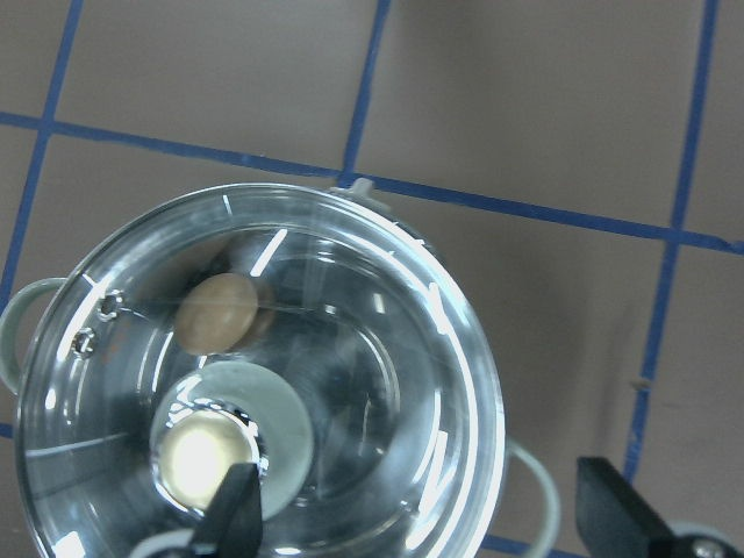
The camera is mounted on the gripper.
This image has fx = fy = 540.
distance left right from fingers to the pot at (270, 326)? left: 8 centimeters
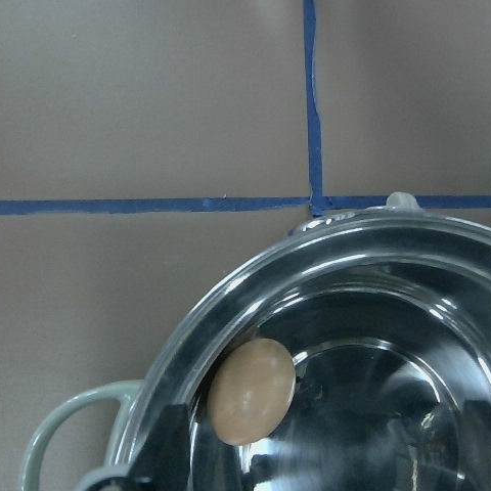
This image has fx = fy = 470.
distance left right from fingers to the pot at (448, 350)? right: 8 centimeters
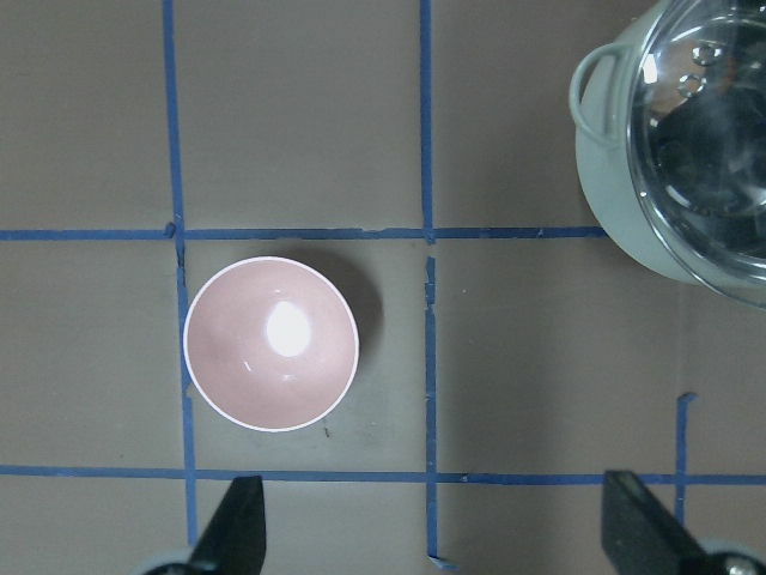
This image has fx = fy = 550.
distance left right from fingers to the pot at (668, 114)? right: 22 centimeters
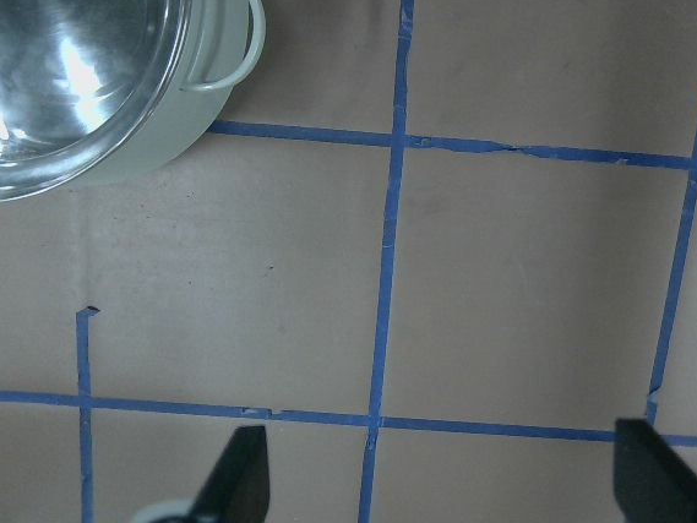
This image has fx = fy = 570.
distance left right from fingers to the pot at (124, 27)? left: 19 centimeters
